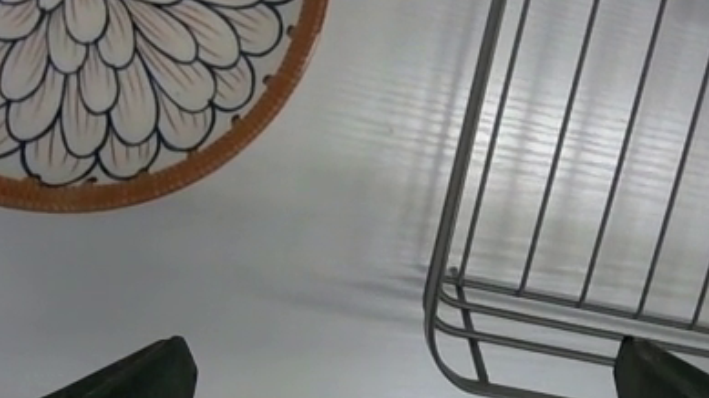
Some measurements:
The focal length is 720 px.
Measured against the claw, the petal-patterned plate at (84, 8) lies left.
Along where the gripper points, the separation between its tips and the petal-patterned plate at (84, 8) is 18.3 centimeters.
